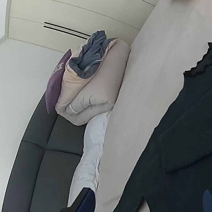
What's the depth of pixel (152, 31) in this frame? About 92.0 centimeters.
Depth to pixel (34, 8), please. About 216.3 centimeters.
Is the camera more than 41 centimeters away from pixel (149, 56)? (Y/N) Y.
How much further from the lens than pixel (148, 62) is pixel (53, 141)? About 78.4 centimeters.
